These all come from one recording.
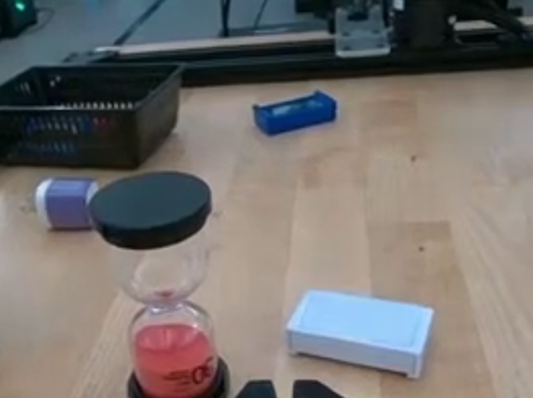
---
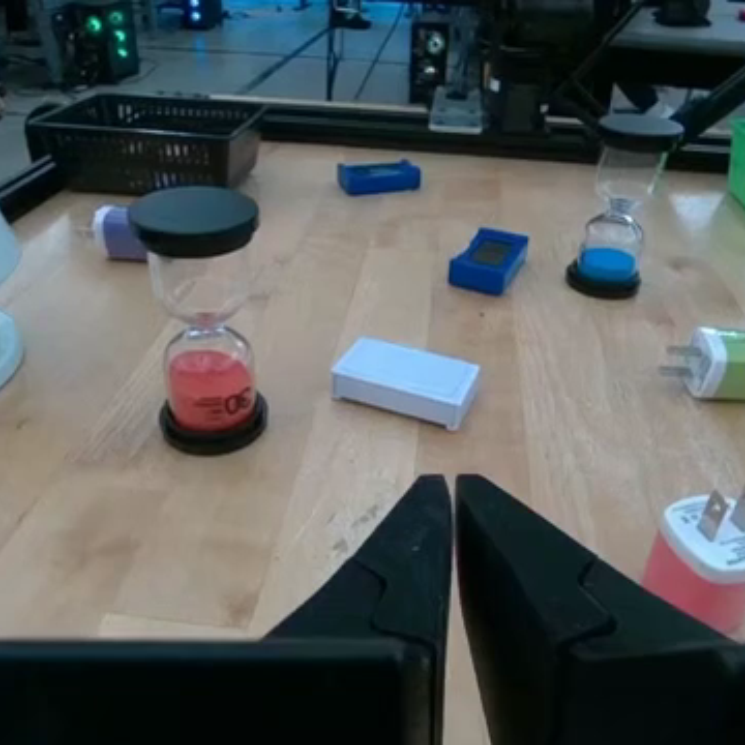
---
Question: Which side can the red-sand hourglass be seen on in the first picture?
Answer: Left

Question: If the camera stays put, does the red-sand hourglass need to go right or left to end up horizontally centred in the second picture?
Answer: Right

